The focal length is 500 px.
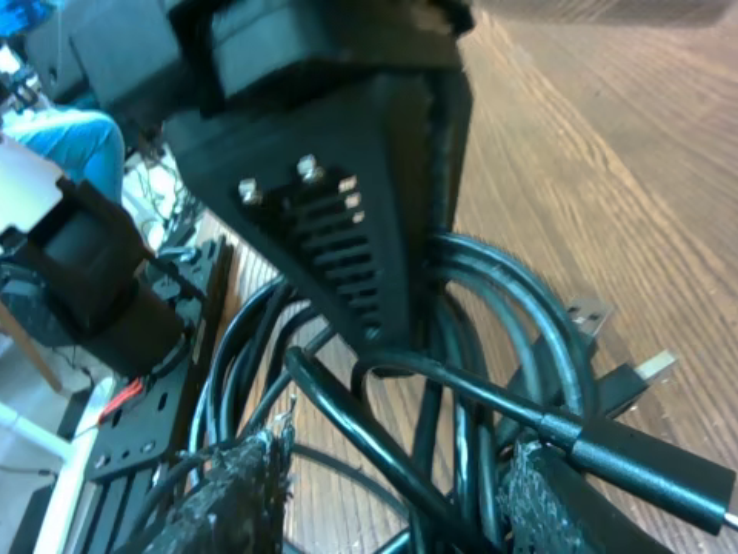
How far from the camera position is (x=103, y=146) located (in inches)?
64.55

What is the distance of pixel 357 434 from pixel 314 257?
46 mm

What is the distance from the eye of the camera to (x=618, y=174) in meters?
0.367

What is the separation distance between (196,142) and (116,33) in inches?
1.26

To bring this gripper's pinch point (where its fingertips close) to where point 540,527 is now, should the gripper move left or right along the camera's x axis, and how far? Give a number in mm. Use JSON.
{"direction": "right", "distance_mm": 20}

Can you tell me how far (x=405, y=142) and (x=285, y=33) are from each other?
0.112ft

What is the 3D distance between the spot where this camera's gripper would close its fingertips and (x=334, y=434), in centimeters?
23.4

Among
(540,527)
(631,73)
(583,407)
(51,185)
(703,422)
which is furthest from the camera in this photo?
(631,73)

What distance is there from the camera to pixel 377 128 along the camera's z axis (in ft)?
0.325

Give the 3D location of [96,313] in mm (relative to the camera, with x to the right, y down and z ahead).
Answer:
(-175, 23, 334)

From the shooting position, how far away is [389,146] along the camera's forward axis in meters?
0.102

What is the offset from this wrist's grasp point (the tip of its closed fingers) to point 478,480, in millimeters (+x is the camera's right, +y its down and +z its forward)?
(18, 11, 15)

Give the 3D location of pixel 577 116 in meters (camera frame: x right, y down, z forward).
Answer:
(0.189, -0.146, 0.439)

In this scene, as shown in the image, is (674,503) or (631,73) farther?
(631,73)

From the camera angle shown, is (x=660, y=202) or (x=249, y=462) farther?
(x=660, y=202)

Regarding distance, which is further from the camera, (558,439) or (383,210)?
(383,210)

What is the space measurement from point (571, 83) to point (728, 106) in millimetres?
152

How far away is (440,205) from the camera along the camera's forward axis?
129mm

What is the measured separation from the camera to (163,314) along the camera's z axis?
15.16 inches

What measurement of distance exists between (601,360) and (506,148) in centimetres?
24.4

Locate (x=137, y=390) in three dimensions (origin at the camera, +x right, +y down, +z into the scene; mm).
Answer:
(-171, 84, 383)

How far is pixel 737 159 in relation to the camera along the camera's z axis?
12.86 inches

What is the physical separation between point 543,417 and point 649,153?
352 mm

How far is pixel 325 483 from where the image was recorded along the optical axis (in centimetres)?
29.7

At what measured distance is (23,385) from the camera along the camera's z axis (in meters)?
2.183

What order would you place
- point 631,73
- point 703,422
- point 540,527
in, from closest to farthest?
1. point 540,527
2. point 703,422
3. point 631,73

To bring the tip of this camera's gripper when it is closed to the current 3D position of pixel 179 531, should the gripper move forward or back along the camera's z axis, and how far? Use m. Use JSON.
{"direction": "back", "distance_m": 0.035}
